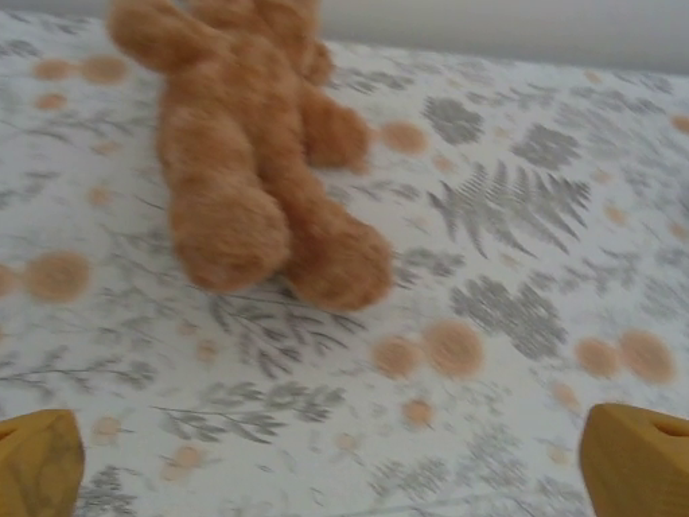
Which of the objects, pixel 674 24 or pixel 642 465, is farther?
pixel 674 24

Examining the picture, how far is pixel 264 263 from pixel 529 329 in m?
0.212

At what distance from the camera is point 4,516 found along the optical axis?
73mm

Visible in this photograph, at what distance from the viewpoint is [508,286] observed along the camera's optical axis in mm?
399

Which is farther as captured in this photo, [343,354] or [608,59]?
[608,59]

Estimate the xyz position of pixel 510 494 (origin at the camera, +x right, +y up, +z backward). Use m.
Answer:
(0.097, -0.138, -0.318)

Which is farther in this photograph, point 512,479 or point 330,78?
point 330,78

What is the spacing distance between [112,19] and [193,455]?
25.5 cm

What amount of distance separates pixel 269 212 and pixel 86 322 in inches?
5.55

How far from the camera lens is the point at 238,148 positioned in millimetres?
306

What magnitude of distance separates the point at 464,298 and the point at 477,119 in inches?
7.79

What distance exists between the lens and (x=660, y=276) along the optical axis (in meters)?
0.435

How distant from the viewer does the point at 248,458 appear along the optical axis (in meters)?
0.298

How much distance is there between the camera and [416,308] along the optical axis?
37.2 centimetres

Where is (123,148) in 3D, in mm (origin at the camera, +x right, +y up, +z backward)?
(-170, 84, -394)

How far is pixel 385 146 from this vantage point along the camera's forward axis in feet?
1.483

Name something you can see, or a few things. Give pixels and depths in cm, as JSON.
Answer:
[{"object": "teddy bear", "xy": [245, 144], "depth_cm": 31.4}]

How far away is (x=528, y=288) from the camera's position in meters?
0.402
